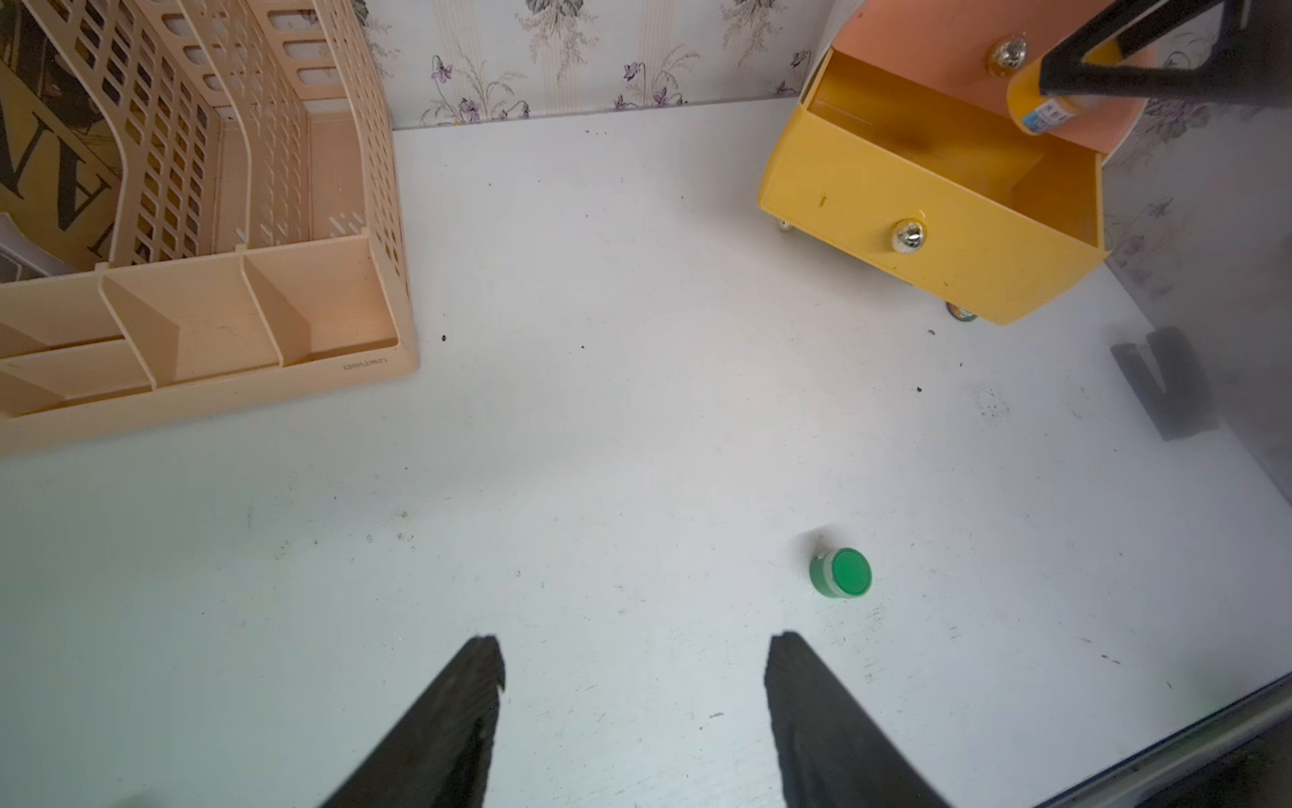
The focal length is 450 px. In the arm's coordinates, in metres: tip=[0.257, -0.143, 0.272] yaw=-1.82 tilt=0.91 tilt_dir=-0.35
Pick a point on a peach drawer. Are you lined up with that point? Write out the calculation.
Peach drawer: pixel (922, 42)
Spot straight below the gripper: (592, 632)
Error right in the picture ≈ 0.210 m
Error up in the picture ≈ 0.352 m
Picture right, in the arm's axes = (cos(yaw), sin(yaw)) = (cos(-1.82), sin(-1.82)) = (-0.247, -0.969)
Picture up, in the arm's axes = (-sin(yaw), cos(yaw)) = (0.969, -0.247)
Move = error right * picture right + error up * picture up = 0.210 * (-0.247, -0.969) + 0.352 * (0.969, -0.247) = (0.289, -0.290) m
New position = tip + move = (0.257, -0.143) + (0.289, -0.290) = (0.546, -0.433) m
Length of the move = sqrt(0.289^2 + (-0.290)^2) = 0.409 m
Lined up (within 0.02 m)? 0.409 >= 0.02, so no
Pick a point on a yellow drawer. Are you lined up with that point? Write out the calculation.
Yellow drawer: pixel (910, 203)
Spot straight below the gripper: (592, 632)
Error right in the picture ≈ 0.205 m
Error up in the picture ≈ 0.254 m
Picture right, in the arm's axes = (cos(yaw), sin(yaw)) = (cos(-1.82), sin(-1.82)) = (-0.247, -0.969)
Picture up, in the arm's axes = (-sin(yaw), cos(yaw)) = (0.969, -0.247)
Move = error right * picture right + error up * picture up = 0.205 * (-0.247, -0.969) + 0.254 * (0.969, -0.247) = (0.195, -0.261) m
New position = tip + move = (0.257, -0.143) + (0.195, -0.261) = (0.452, -0.404) m
Length of the move = sqrt(0.195^2 + (-0.261)^2) = 0.326 m
Lined up (within 0.02 m)? 0.326 >= 0.02, so no
